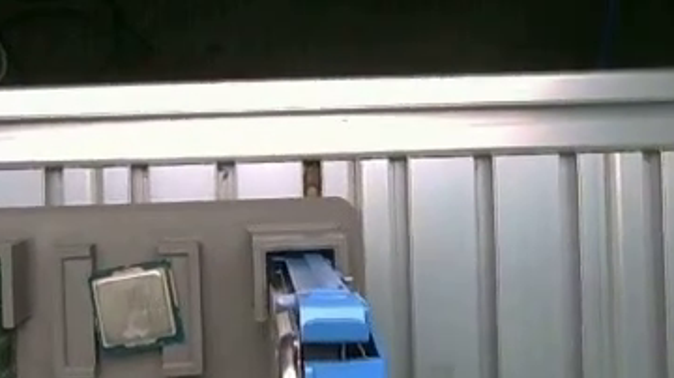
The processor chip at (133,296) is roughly 3.4 centimeters across.
